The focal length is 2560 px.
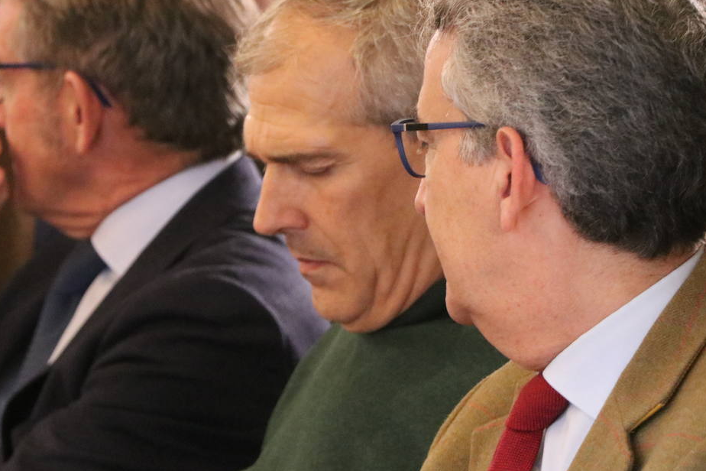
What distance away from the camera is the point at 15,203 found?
4.65 m

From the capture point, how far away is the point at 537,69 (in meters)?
2.35

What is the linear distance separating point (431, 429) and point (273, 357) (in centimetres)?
63

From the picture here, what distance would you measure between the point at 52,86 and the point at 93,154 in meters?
0.14

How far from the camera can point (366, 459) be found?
3294 millimetres

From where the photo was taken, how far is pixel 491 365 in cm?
329

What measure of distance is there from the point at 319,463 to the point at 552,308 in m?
0.93

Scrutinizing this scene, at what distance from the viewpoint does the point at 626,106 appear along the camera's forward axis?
2.29 metres

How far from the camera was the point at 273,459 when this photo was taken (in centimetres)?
356

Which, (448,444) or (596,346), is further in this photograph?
(448,444)

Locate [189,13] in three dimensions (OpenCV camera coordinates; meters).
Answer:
(-0.28, -0.38, 4.40)

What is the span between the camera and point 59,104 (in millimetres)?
4420

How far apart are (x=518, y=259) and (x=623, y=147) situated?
0.21 metres

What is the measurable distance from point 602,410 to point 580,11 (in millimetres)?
363

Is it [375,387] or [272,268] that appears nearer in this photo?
[375,387]

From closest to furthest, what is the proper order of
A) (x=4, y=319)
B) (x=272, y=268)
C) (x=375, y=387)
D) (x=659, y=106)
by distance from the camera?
(x=659, y=106), (x=375, y=387), (x=272, y=268), (x=4, y=319)

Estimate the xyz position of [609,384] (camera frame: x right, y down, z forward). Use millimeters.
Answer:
(242, 141, 2420)

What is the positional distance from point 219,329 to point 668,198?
57.8 inches

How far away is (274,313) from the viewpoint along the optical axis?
12.6ft

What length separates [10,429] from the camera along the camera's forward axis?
4.10 metres

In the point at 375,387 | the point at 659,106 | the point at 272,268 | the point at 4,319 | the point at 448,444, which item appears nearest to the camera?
the point at 659,106

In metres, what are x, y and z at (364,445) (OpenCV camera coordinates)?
(0.02, 0.27, 3.31)

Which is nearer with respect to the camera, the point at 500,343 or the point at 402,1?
the point at 500,343
